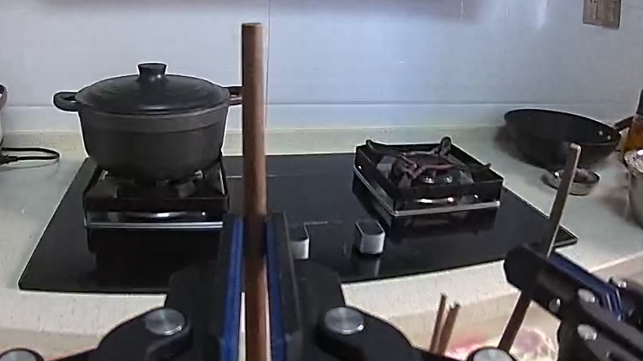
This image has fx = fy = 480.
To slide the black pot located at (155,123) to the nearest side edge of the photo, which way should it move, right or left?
left
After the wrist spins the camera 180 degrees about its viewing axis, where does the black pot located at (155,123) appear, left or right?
right
